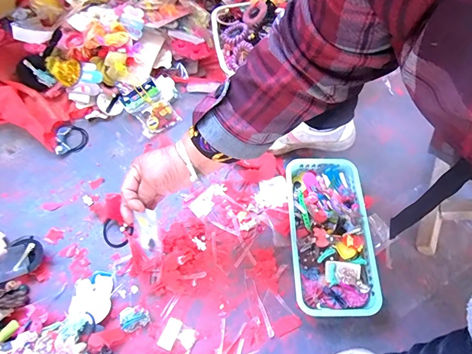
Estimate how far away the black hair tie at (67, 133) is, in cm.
66.3
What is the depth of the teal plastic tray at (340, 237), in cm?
57.6
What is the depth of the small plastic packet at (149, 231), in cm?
46.7
